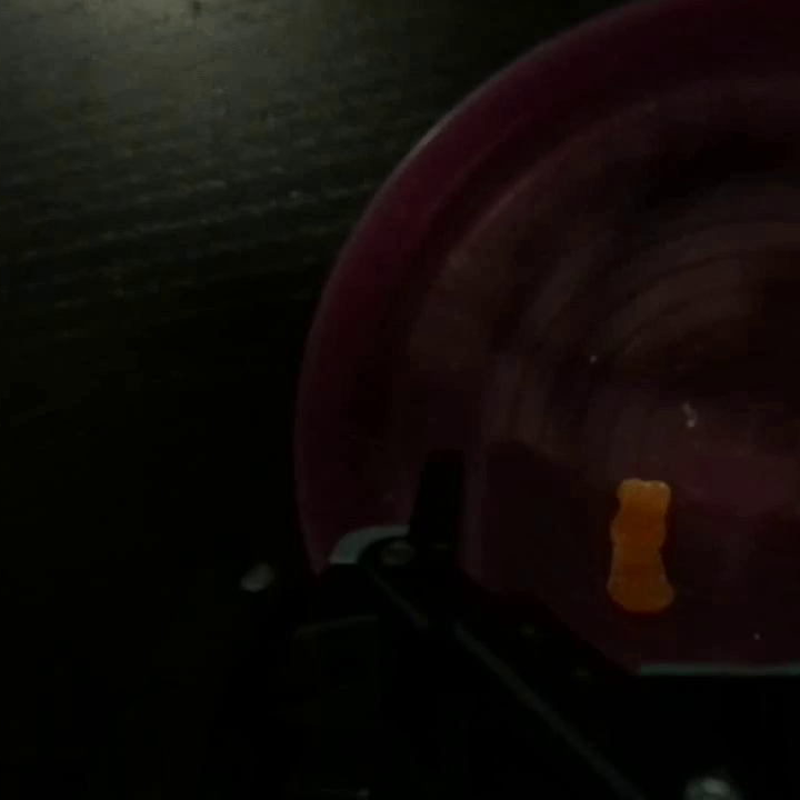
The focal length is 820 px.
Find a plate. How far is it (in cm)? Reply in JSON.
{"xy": [503, 228], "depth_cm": 16.2}
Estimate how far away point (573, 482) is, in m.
0.18
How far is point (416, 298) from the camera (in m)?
0.17
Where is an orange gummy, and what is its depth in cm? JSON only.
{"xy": [642, 545], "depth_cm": 18.0}
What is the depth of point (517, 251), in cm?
16.3
